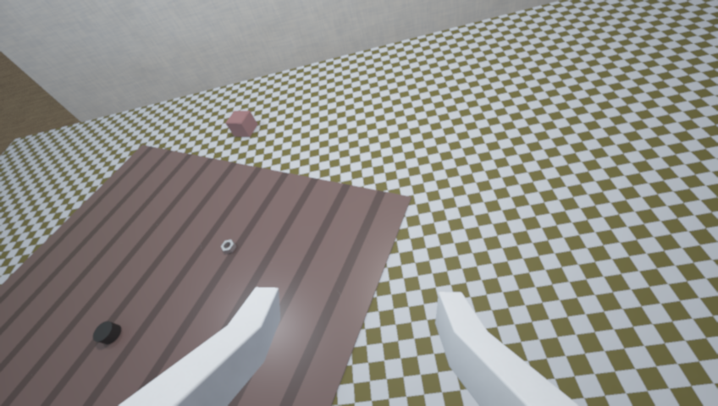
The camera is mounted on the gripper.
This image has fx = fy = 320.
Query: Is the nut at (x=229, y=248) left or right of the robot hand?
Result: left
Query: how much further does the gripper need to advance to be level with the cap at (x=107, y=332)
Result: around 14.9 cm
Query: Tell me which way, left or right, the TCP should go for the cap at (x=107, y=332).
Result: left
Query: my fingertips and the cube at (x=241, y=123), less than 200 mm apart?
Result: no
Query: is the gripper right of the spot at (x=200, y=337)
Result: yes
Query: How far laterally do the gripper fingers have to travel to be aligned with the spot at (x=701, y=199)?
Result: right 29.8 cm
